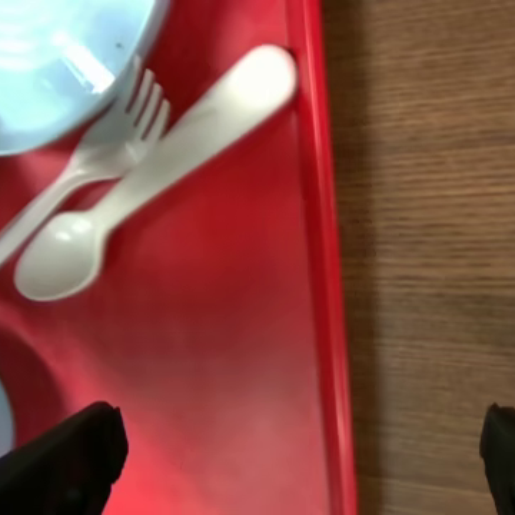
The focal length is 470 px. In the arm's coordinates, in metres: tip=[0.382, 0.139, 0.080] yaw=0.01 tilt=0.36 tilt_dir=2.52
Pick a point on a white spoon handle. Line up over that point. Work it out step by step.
White spoon handle: pixel (255, 87)
Where the gripper would land: (371, 298)
Offset right in the picture ≈ -0.041 m
Offset up in the picture ≈ 0.076 m
Picture right, in the arm's axes = (cos(yaw), sin(yaw)) = (cos(0.01), sin(0.01)) = (1.000, 0.010)
Picture up, in the arm's axes = (-sin(yaw), cos(yaw)) = (-0.010, 1.000)
Move = offset right × picture right + offset up × picture up = -0.041 × (1.000, 0.010) + 0.076 × (-0.010, 1.000) = (-0.042, 0.076) m
New position = tip + move = (0.382, 0.139) + (-0.042, 0.076) = (0.340, 0.215) m
Distance to move = √((-0.042)² + 0.076²) = 0.087 m
Already lined up (within 0.02 m)? 0.087 ≥ 0.02, so no
